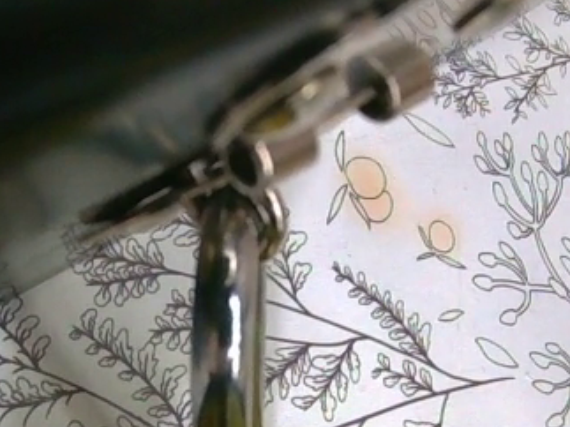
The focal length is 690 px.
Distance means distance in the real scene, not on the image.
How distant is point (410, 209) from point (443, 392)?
0.036 m

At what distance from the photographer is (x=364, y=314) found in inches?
4.95

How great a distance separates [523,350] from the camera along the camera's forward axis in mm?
144

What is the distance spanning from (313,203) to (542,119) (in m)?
0.072

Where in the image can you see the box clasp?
(362, 80)

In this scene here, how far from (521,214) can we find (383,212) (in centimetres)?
3.8

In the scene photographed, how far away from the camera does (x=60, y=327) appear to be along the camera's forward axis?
0.319ft

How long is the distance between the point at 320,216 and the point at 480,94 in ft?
0.185

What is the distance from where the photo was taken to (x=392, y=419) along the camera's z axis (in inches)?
4.83

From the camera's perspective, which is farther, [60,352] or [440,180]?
[440,180]

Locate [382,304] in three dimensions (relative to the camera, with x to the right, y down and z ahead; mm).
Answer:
(18, 17, 129)

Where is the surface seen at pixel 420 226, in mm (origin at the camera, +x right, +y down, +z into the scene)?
(27, 3, 139)

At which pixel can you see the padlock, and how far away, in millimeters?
(225, 327), 68 millimeters

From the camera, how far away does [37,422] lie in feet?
0.302

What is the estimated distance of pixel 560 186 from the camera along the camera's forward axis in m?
0.165

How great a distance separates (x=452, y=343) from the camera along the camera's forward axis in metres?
0.135

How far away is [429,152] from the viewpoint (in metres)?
0.146
